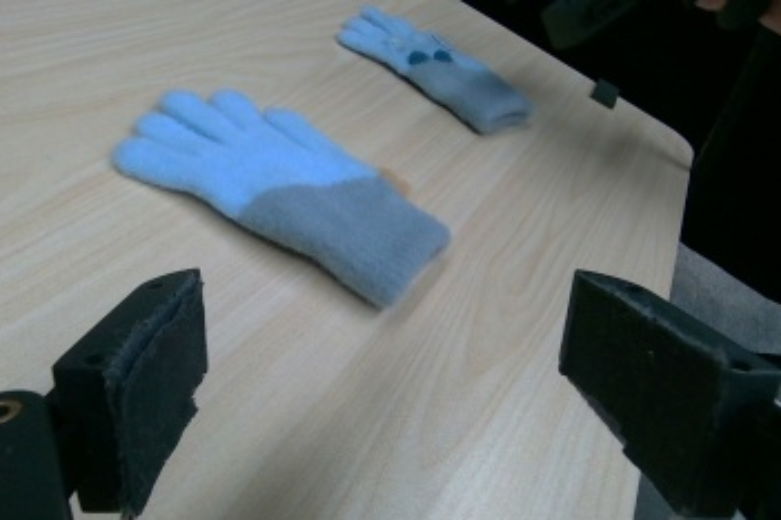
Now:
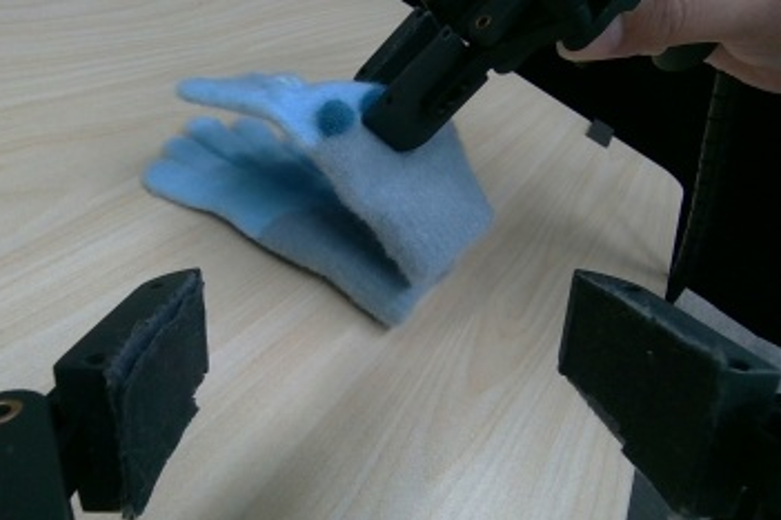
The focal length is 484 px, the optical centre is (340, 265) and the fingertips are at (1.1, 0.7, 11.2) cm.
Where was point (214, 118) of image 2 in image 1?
[190, 91]
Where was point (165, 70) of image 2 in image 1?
[136, 41]
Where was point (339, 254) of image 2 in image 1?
[326, 233]
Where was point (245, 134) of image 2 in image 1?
[223, 107]
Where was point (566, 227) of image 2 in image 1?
[569, 196]
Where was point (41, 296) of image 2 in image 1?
[2, 290]
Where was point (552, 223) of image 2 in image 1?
[555, 191]
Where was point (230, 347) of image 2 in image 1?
[210, 336]
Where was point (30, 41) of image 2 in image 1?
out of view
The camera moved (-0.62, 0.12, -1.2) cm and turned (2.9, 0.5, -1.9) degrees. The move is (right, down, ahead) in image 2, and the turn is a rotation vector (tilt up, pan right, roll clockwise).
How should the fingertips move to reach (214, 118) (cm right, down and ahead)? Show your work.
Same point in image 1: (190, 91)
Lens distortion: small
Without the rotation = (190, 91) rotated by (-2.9, -0.5, 1.9) degrees = (193, 113)
Disparity in x = 193 - 214 = -21 px
Pixels from centre = 193 - 340 = -147 px
Depth = (focal length × move right - pixels from centre × move ahead) / disparity = (484 × (-0.62) - (-147) × (-1.2)) / (-21) = (-300.08 - 176.4) / (-21) = -476.48 / (-21) = 22.7 cm
Right of the camera = (x - centre x) × depth / focal length = (214 - 340) × 22.7 / 484 = -5.9 cm
Down from the camera = (y - centre y) × depth / focal length = (118 - 265) × 22.7 / 484 = -6.9 cm
Offset = (right, down, depth) - fingertips = (-5.9, -6.9, 22.7) - (1.1, 0.7, 11.2) = (-7.0, -7.6, 11.5) cm
Is that point where the fingertips would close? no
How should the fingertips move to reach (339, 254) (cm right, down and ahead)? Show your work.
Same point in image 1: (326, 233)
Lens distortion: small
Without the rotation = (326, 233) rotated by (-2.9, -0.5, 1.9) degrees = (322, 257)
Disparity in x = 322 - 339 = -17 px
Pixels from centre = 322 - 340 = -18 px
Depth = (focal length × move right - pixels from centre × move ahead) / disparity = (484 × (-0.62) - (-18) × (-1.2)) / (-17) = (-300.08 - 21.6) / (-17) = -321.68 / (-17) = 18.9 cm
Right of the camera = (x - centre x) × depth / focal length = (339 - 340) × 18.9 / 484 = 0.0 cm
Down from the camera = (y - centre y) × depth / focal length = (254 - 265) × 18.9 / 484 = -0.4 cm
Offset = (right, down, depth) - fingertips = (0.0, -0.4, 18.9) - (1.1, 0.7, 11.2) = (-1.1, -1.1, 7.7) cm
Is that point where the fingertips would close? no
